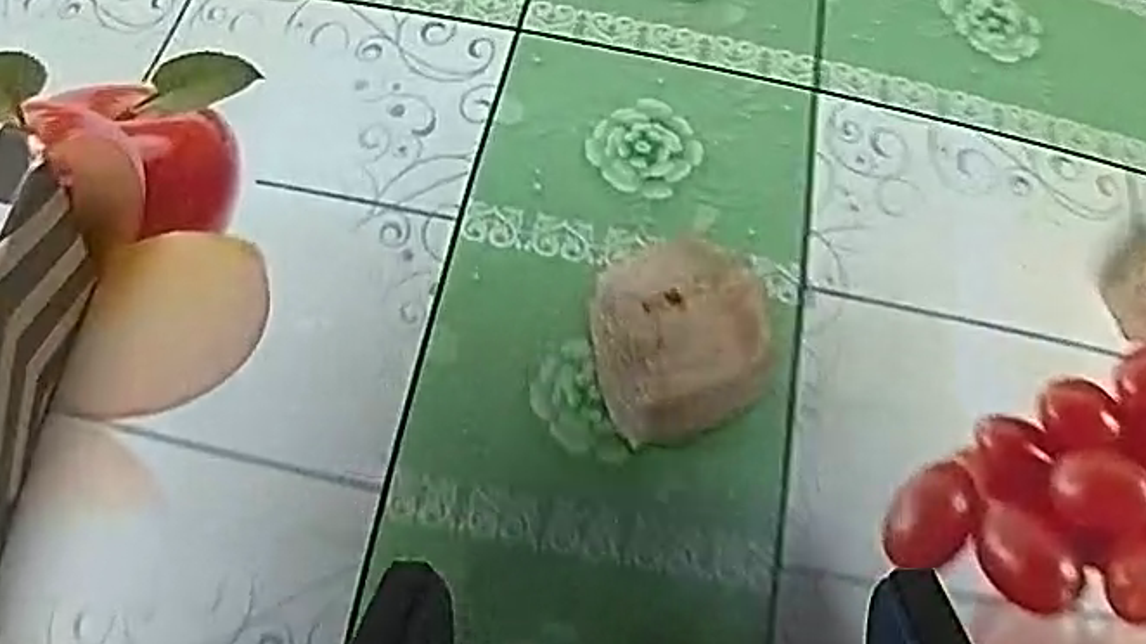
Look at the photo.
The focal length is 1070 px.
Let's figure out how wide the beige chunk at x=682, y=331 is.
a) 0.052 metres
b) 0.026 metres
b
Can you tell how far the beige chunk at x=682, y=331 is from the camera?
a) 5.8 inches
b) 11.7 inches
a
